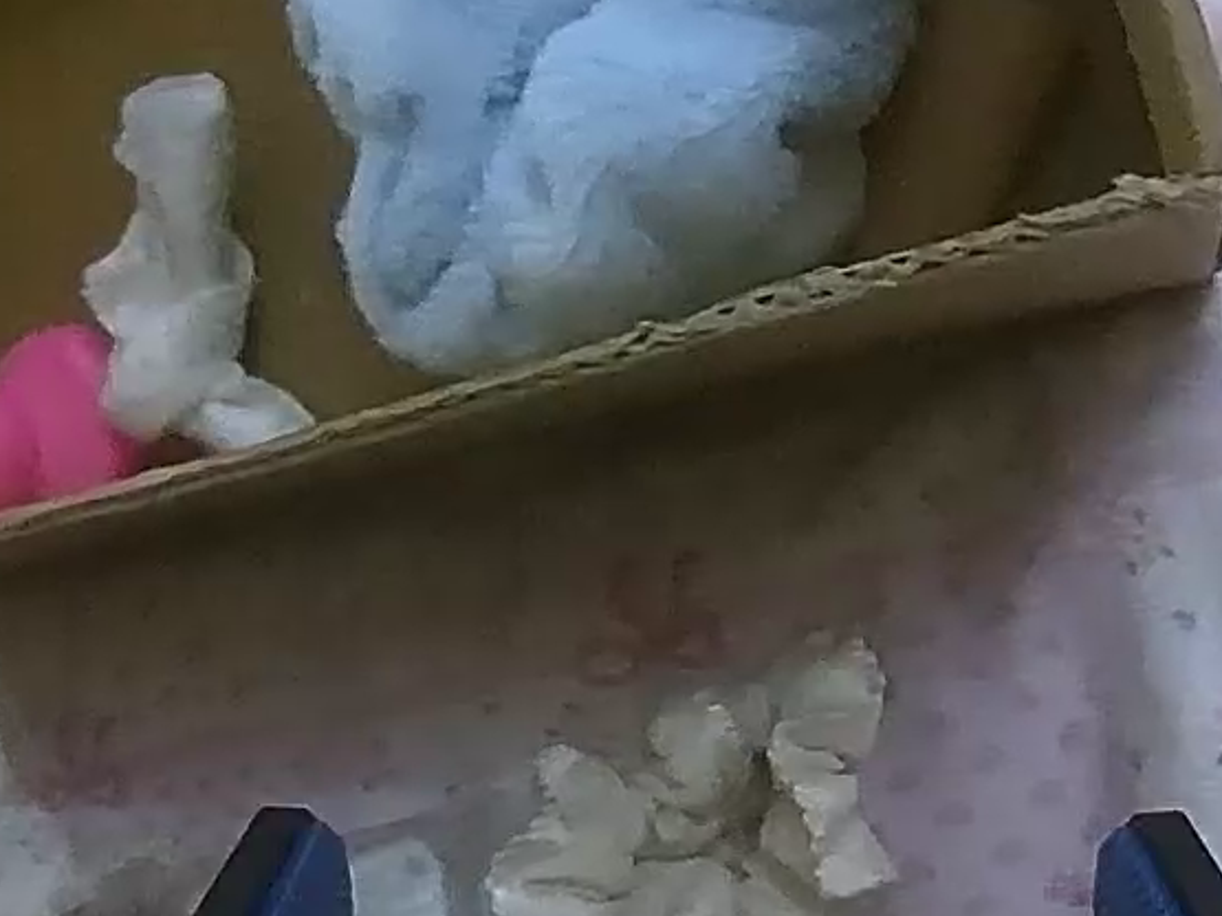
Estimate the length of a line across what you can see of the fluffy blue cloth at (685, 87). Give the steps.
Physical size ≈ 8.0 cm
Endpoints: (351, 163), (914, 36)
Size in the image = √((914 - 351)² + (163 - 36)²) = 577 px
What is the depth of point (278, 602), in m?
0.235
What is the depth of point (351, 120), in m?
0.181
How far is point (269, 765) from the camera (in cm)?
22.7
